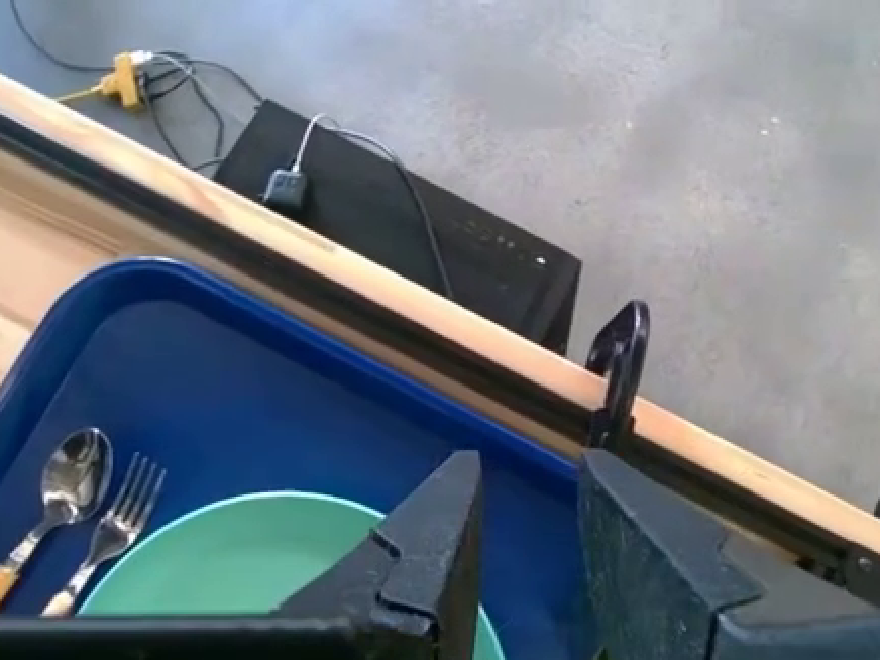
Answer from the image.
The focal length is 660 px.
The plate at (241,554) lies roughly 0.325 m from the fingertips.
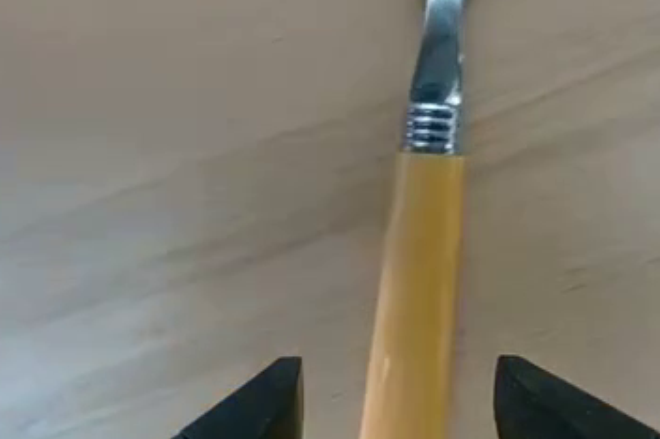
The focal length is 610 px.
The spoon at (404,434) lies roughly 0.024 m from the fingertips.
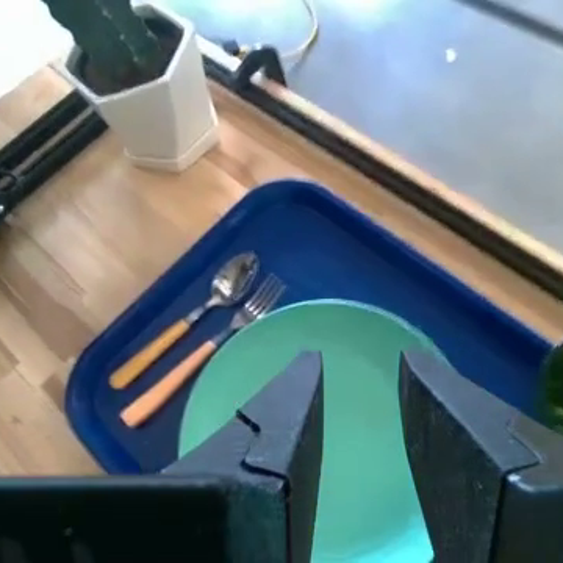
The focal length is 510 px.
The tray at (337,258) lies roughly 0.438 m from the fingertips.
